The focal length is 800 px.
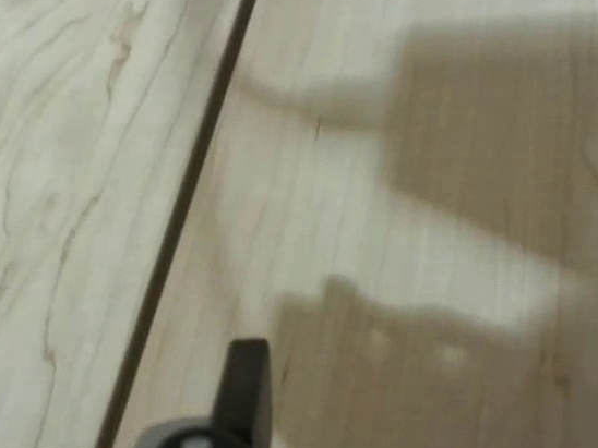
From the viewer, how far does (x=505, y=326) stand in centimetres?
27.8

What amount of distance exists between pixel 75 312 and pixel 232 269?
2.11 inches

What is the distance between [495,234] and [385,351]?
0.205 ft

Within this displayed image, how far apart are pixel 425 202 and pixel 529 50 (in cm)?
8.3

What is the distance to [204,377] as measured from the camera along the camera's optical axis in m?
0.262

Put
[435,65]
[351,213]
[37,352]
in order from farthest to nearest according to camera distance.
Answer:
[435,65]
[351,213]
[37,352]

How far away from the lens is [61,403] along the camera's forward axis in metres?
0.254

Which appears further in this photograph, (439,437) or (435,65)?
(435,65)

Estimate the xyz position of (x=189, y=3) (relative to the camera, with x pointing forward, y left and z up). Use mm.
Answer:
(321, 42, 85)

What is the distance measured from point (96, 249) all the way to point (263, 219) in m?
0.058

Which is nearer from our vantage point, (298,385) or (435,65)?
(298,385)

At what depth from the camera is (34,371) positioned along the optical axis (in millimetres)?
258

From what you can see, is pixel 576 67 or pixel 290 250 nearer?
pixel 290 250

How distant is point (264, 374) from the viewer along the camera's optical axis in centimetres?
14.4

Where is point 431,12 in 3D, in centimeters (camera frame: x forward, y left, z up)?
(33.0, -5.4, 8.5)

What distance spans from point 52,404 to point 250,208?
93 mm

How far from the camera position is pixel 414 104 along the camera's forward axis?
31.2 cm

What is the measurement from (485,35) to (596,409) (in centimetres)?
15.4

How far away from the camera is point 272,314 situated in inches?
10.74

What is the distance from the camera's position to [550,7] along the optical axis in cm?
33.5

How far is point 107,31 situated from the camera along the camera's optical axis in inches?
12.26

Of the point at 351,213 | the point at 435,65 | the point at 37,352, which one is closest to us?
the point at 37,352

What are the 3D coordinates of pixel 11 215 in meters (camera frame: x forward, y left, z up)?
(0.278, 0.097, 0.002)
